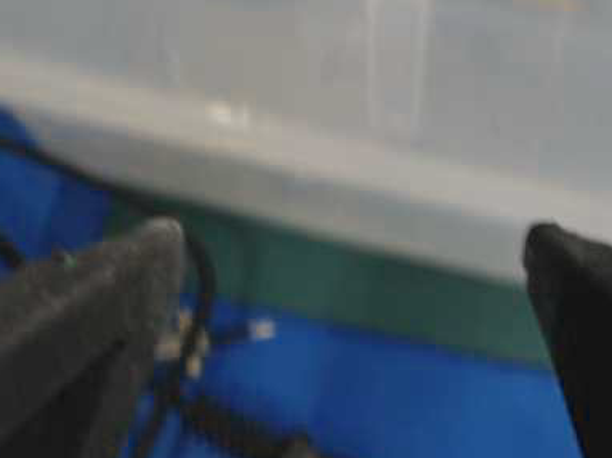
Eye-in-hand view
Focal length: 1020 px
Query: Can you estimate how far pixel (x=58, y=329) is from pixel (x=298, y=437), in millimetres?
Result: around 149 millimetres
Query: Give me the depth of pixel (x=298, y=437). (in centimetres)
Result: around 25.8 centimetres
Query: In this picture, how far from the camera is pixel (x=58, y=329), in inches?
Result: around 4.6 inches
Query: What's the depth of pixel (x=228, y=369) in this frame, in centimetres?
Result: around 28.0 centimetres
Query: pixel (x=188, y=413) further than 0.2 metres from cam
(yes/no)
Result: yes
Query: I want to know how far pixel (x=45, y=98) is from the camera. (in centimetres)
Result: around 22.8 centimetres
